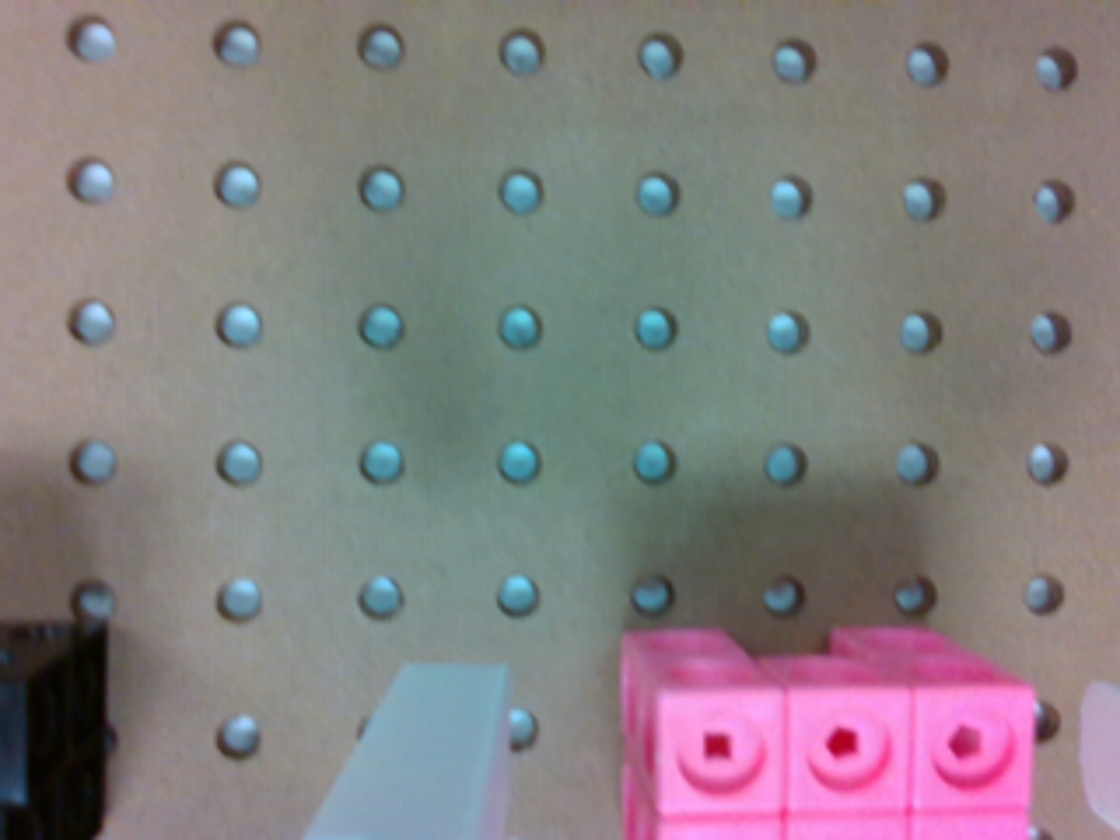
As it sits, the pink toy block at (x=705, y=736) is 4.0 centimetres tall.
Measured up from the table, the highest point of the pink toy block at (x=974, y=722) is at 4.0 centimetres.
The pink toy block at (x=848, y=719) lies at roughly 16.5 centimetres from the camera.
